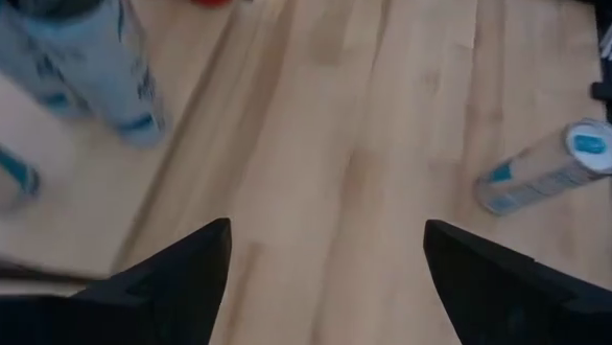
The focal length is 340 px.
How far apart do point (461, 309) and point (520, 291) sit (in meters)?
0.02

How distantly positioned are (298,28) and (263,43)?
0.06 m

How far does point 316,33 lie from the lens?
18.28 inches

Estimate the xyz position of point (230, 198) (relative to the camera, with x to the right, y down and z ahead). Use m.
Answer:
(-0.082, 0.028, 0.364)

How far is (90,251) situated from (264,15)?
36.0 cm

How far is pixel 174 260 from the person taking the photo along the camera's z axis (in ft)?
0.24

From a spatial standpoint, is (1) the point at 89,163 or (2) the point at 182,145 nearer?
(1) the point at 89,163

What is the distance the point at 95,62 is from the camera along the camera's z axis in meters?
0.21

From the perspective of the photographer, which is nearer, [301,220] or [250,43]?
[301,220]

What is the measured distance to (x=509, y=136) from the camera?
1.440 feet

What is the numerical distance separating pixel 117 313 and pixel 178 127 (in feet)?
1.06

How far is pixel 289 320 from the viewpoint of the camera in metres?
0.33

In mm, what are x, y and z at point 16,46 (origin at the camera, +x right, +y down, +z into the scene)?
(-202, -88, 235)

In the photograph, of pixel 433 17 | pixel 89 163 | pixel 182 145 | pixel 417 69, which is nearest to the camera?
pixel 89 163

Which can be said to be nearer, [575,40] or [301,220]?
[301,220]

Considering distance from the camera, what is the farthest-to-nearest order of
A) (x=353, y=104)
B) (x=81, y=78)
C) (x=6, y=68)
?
(x=353, y=104) > (x=6, y=68) > (x=81, y=78)

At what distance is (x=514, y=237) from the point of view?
1.269 feet

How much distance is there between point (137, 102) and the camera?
268mm

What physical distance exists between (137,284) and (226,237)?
3.8 centimetres

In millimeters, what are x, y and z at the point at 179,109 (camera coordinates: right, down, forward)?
(-131, -65, 349)

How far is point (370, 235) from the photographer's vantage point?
36.7 cm

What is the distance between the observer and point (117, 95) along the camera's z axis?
0.821 feet

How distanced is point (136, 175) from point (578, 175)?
1.277ft
